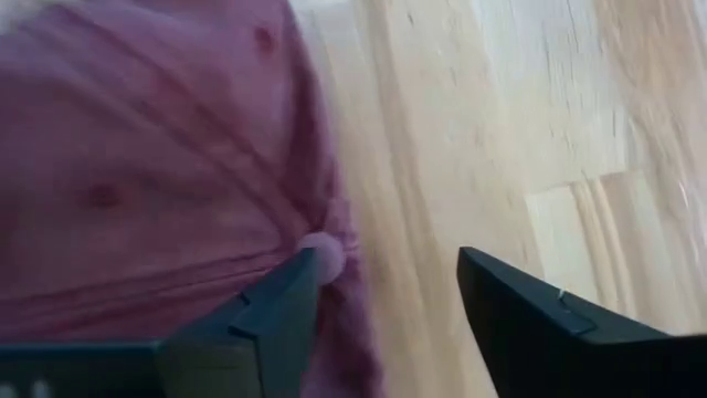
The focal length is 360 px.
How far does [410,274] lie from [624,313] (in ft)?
0.253

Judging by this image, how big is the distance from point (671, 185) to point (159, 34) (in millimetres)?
196

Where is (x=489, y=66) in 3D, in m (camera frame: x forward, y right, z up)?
(0.138, 0.049, 0.052)

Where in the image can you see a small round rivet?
(323, 254)

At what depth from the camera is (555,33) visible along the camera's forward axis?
138 millimetres

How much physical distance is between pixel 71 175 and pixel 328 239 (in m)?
0.095

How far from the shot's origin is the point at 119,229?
13.0 centimetres

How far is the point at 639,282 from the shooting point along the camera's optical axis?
128 mm

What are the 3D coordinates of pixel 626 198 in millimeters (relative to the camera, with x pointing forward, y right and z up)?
(130, 97, 1)

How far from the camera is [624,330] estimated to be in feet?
0.202

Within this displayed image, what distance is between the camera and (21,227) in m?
0.126

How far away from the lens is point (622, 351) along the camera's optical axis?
0.050 meters

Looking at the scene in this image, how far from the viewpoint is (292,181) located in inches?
5.33

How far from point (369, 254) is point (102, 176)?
101 mm

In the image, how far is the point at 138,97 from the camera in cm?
13.1
